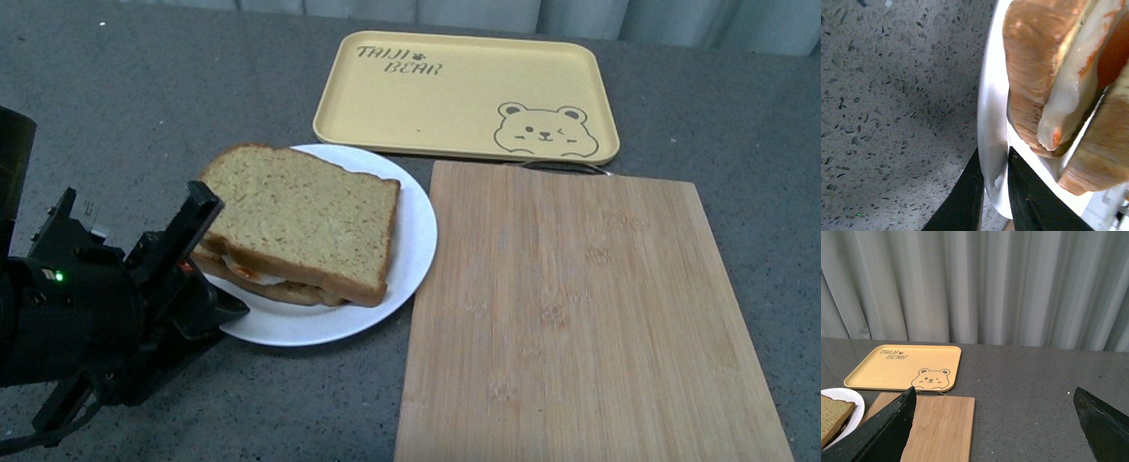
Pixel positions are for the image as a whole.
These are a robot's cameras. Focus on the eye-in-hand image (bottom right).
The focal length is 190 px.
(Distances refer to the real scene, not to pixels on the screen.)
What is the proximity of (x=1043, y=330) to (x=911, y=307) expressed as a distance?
0.477 meters

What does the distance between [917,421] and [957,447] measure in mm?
108

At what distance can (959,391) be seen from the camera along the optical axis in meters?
0.502

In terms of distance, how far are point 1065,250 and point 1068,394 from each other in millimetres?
425

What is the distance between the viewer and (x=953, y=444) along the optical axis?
359 millimetres

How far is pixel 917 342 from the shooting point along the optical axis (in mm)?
740

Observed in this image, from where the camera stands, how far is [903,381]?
0.539 metres

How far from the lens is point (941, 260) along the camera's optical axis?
597 millimetres

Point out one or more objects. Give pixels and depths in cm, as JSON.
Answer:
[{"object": "yellow bear tray", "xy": [903, 368], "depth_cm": 59.2}, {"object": "bamboo board", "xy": [942, 424], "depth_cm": 39.8}]

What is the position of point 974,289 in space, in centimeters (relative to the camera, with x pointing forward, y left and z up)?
(64.0, 0.3, 19.9)

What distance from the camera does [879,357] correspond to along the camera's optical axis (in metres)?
0.646

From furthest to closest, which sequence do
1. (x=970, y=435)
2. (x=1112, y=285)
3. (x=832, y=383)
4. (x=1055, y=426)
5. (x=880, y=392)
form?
(x=1112, y=285) → (x=832, y=383) → (x=880, y=392) → (x=1055, y=426) → (x=970, y=435)

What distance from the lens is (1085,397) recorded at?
0.090 metres

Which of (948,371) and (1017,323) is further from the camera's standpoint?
(1017,323)

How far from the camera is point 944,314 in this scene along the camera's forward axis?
689 mm

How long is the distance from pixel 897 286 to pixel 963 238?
10.64 inches

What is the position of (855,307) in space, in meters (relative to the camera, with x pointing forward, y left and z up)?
(0.679, 0.428, 0.149)

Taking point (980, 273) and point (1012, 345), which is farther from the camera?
point (1012, 345)
